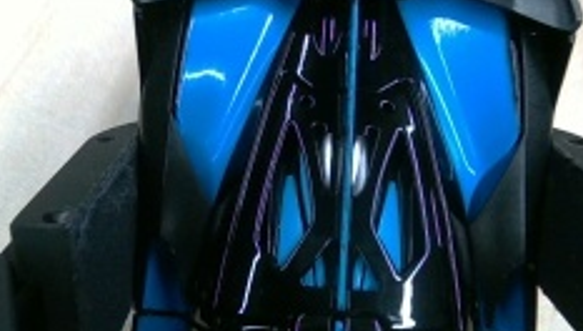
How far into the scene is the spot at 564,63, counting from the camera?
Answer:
0.078 m, roughly.
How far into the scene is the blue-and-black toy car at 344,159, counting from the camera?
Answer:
0.074 m, roughly.
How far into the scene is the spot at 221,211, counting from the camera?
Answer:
0.075 m, roughly.
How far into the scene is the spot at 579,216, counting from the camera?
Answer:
0.076 m, roughly.
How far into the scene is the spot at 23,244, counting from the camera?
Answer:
0.063 m, roughly.
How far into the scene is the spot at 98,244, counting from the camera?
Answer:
0.068 m, roughly.
